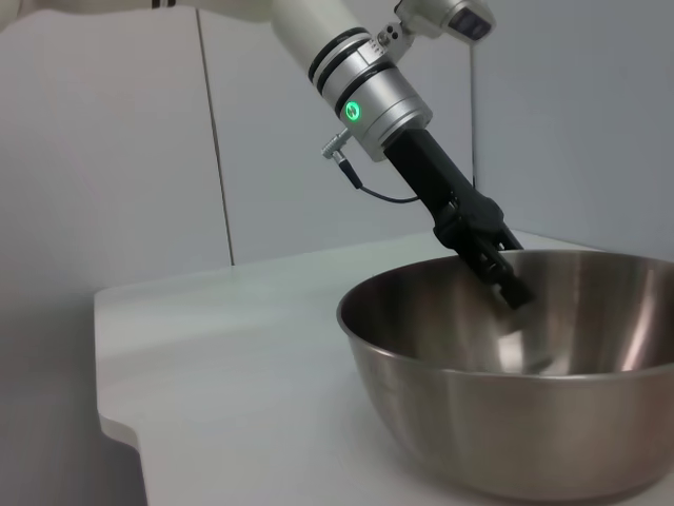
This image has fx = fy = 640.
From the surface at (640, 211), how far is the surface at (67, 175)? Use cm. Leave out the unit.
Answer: 68.3
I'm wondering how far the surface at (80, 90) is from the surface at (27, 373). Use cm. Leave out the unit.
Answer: 36.3
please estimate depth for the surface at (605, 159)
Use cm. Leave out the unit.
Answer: 76.7
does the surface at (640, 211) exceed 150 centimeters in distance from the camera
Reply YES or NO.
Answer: NO
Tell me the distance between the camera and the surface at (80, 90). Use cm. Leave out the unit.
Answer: 78.3
